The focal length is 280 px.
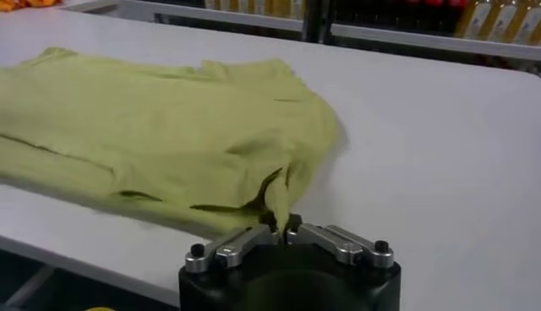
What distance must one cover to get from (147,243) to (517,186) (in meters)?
0.37

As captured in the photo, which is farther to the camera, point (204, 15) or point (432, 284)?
point (204, 15)

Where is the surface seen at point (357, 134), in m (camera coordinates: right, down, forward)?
(0.108, -0.031, 0.361)

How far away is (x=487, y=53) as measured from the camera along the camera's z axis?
0.95 metres

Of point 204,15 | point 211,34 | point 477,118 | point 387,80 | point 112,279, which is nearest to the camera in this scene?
point 112,279

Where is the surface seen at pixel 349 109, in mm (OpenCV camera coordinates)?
(111, -72, 410)

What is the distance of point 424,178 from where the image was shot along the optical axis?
30.2 centimetres

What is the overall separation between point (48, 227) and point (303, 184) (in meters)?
0.23

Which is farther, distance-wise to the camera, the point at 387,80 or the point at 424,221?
the point at 387,80

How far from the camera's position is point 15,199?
0.25m

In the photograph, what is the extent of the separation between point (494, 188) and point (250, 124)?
11.09 inches

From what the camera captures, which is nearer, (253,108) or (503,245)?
(503,245)

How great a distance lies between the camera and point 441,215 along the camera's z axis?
0.26 m

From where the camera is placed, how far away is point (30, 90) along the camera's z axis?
0.40 meters

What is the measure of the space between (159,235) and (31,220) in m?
0.11

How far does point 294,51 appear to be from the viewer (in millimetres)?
582

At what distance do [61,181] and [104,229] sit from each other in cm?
8.4

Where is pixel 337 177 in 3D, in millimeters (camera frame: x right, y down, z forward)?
(68, 20, 297)

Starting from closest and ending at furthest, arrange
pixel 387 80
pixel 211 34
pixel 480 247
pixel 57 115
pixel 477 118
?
pixel 480 247 → pixel 57 115 → pixel 477 118 → pixel 387 80 → pixel 211 34

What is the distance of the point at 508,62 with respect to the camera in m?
1.07

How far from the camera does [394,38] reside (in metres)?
0.99

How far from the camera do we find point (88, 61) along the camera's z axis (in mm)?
480

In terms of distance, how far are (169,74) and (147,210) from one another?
282 millimetres
